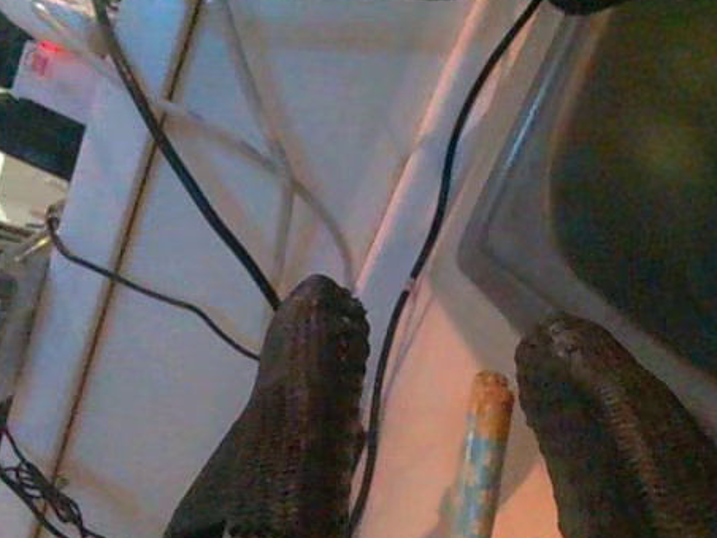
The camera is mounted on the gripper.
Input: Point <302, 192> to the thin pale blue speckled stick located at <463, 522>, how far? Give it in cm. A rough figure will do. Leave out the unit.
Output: 35
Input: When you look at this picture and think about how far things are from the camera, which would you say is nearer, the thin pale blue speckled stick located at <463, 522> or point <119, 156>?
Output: thin pale blue speckled stick located at <463, 522>
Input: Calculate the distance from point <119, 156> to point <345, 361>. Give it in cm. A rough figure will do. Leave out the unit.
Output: 36
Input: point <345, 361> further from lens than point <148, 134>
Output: No.
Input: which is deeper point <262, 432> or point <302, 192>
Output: point <302, 192>
